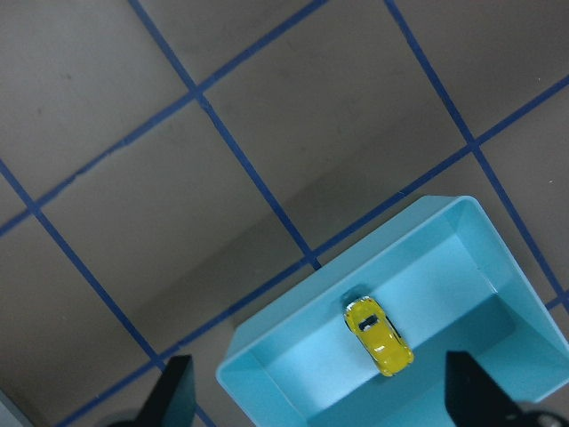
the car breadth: 4 cm.
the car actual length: 11 cm.
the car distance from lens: 49 cm.
